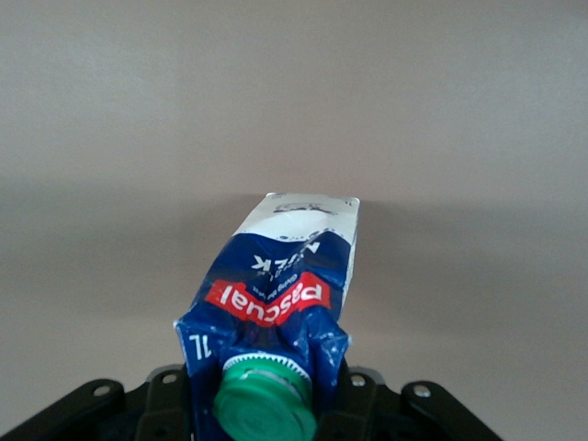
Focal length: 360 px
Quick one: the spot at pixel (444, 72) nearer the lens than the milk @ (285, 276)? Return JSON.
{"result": false}

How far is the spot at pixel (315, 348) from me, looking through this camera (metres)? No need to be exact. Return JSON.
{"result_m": 0.11}

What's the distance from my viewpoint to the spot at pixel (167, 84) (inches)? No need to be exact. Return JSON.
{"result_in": 13}

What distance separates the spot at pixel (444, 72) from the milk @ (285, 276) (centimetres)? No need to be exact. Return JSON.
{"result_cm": 27}

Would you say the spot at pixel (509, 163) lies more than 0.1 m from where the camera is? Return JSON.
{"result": true}

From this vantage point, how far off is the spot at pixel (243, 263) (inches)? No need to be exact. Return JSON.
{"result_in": 6}

